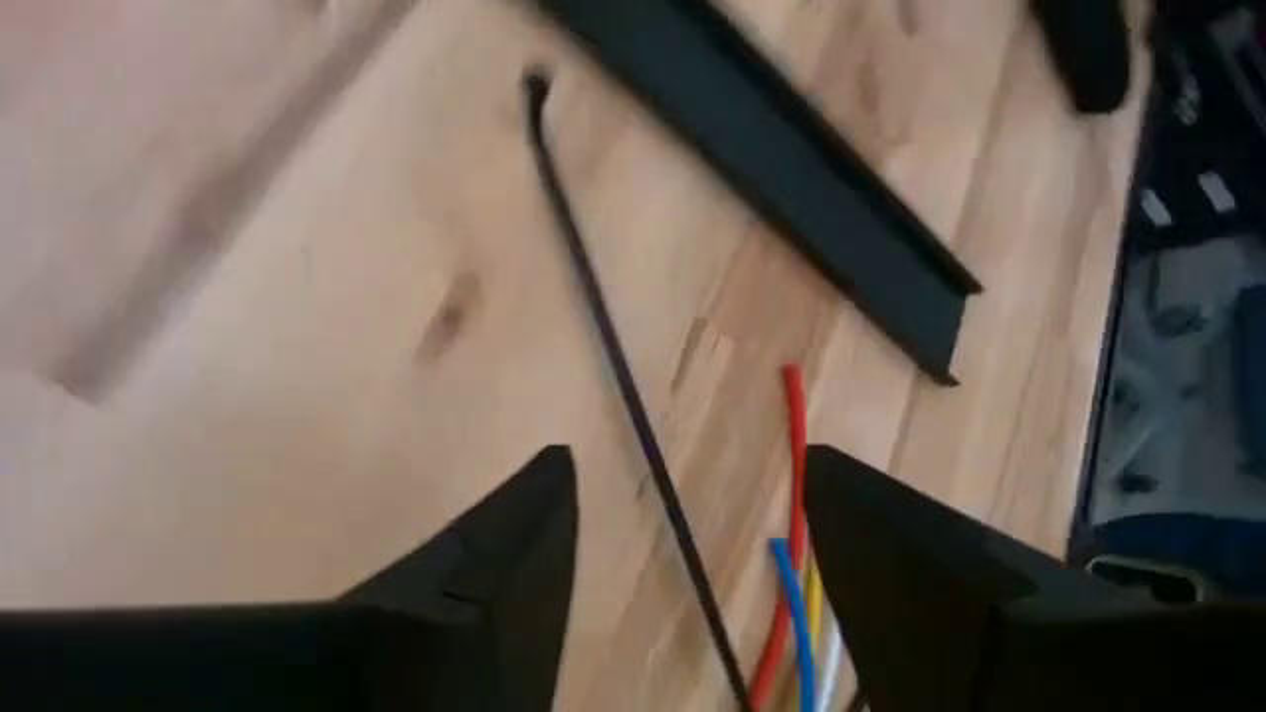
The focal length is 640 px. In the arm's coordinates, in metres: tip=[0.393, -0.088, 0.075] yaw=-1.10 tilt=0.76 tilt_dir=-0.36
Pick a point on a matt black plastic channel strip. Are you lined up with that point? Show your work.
Matt black plastic channel strip: at (665, 42)
Going straight down, the gripper lands at: (521, 465)
Error right in the picture: about 0.043 m
Error up in the picture: about 0.132 m
Picture right, in the arm's axes = (cos(yaw), sin(yaw)) = (cos(-1.10), sin(-1.10)) = (0.454, -0.891)
Picture up, in the arm's axes = (-sin(yaw), cos(yaw)) = (0.891, 0.454)
Move = error right * picture right + error up * picture up = 0.043 * (0.454, -0.891) + 0.132 * (0.891, 0.454) = (0.137, 0.022) m
Target = tip + move = (0.393, -0.088) + (0.137, 0.022) = (0.530, -0.066) m
Length of the move = sqrt(0.137^2 + 0.022^2) = 0.139 m
Lined up (within 0.02 m)? 0.139 >= 0.02, so no
